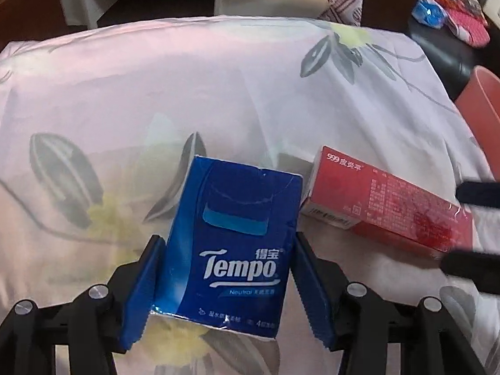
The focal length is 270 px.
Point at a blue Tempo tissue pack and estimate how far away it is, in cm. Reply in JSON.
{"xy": [235, 238], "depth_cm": 10.8}
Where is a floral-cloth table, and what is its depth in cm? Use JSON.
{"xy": [143, 84], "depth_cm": 19.8}
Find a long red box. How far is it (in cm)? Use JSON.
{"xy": [384, 207], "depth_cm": 14.4}
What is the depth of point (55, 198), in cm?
14.8
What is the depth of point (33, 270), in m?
0.124
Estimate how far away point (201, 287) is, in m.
0.099
